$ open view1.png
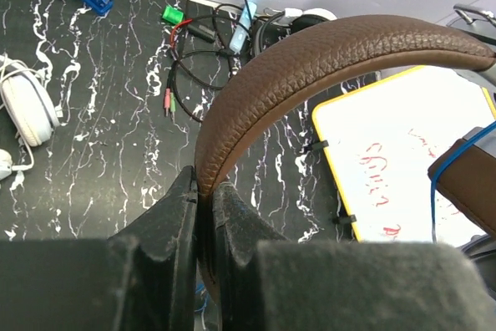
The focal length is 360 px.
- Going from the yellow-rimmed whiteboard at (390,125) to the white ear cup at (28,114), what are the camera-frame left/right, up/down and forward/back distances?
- left: 549 millimeters, then up: 10 millimeters, then back: 209 millimeters
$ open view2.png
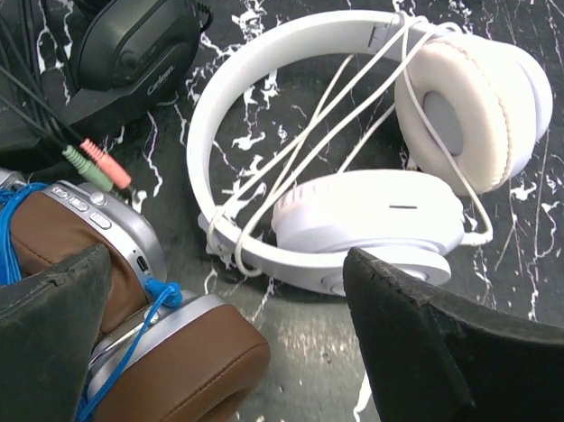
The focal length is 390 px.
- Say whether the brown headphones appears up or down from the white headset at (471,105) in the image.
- down
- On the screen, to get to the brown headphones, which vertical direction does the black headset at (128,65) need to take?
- down
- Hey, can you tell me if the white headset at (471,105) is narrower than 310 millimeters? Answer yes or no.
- yes
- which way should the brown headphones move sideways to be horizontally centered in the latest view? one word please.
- right
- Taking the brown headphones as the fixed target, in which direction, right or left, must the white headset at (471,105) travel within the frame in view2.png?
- left
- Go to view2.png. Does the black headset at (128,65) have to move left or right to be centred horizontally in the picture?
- right
